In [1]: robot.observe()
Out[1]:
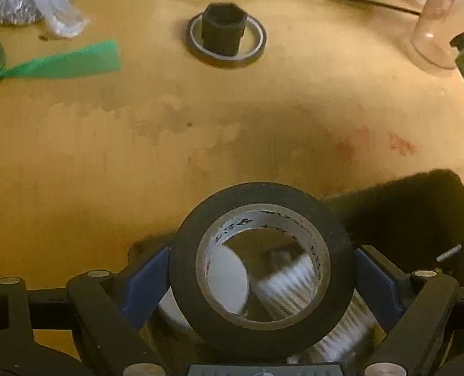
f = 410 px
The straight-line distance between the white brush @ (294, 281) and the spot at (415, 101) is 253mm.
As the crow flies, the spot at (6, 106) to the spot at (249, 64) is 222mm.
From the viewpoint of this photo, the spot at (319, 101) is 358mm away.
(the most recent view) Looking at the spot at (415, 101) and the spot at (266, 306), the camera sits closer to the spot at (266, 306).
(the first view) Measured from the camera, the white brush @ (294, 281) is 231mm away.
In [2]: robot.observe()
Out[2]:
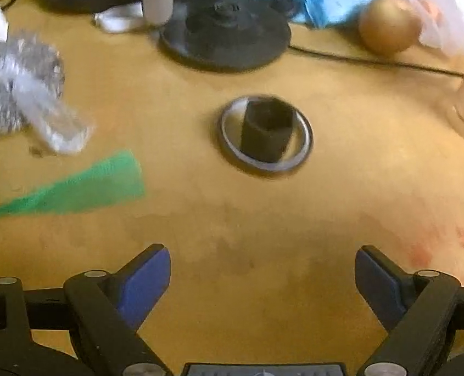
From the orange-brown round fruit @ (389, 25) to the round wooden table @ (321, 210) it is 234mm.
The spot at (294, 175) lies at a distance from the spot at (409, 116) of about 154mm.
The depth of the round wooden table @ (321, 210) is 301mm.
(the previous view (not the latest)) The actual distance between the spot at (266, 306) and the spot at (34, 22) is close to 351mm.
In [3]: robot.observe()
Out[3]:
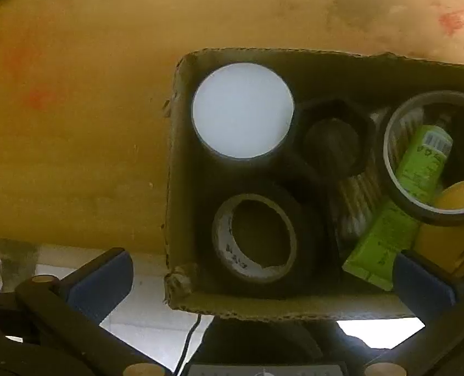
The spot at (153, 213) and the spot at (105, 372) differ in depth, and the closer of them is the spot at (105, 372).
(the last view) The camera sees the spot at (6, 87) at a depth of 245mm.
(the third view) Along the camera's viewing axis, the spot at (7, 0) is 254mm out.
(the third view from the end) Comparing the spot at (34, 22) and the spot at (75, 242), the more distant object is the spot at (34, 22).
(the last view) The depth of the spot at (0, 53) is 247mm.
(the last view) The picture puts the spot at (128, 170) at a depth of 256mm.
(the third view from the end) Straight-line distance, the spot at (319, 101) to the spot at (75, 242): 240mm.
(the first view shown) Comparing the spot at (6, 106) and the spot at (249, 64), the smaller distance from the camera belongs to the spot at (6, 106).
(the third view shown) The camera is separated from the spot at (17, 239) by 233mm.
